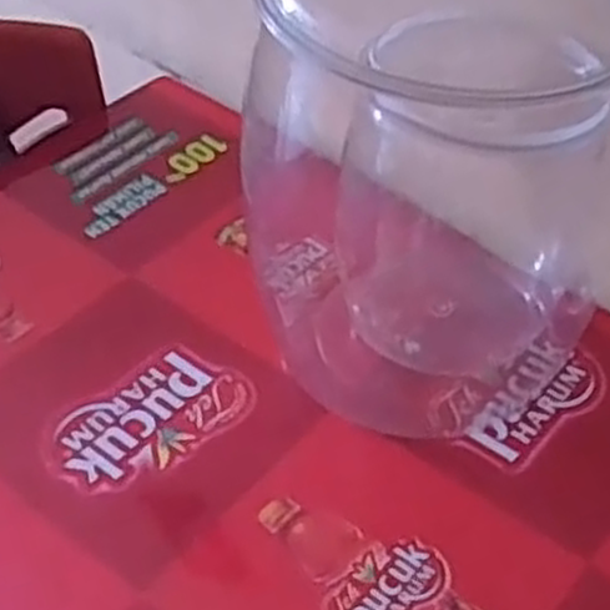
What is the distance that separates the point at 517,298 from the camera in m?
0.873

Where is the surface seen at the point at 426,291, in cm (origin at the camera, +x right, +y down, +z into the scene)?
(10.7, -1.2, 86.6)

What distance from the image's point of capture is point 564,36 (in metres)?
0.716

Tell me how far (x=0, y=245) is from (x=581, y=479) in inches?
22.08

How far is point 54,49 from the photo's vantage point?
1.058 meters

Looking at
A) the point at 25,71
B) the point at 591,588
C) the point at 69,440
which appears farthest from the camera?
the point at 25,71

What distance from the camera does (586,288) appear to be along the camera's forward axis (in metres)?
0.859

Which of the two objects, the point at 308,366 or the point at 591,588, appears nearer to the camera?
the point at 591,588

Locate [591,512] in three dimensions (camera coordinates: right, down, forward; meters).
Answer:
(0.224, 0.162, 0.746)

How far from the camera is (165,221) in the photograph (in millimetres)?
966

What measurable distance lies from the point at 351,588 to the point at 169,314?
30.9 centimetres

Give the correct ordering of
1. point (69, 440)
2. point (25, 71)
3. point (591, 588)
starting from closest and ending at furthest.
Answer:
point (591, 588) < point (69, 440) < point (25, 71)

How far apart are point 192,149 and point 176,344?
0.264m

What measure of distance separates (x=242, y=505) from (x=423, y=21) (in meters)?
0.378

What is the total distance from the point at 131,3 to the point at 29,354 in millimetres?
471

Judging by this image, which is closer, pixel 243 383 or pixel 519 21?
pixel 519 21

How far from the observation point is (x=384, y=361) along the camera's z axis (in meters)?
0.833

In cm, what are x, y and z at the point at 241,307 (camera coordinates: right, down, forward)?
(-5.5, 0.3, 87.5)

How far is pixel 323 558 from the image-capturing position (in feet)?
2.305

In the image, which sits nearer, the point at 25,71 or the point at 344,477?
the point at 344,477

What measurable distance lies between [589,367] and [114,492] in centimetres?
40.2

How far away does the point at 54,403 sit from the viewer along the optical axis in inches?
31.93

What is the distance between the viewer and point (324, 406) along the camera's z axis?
2.625ft
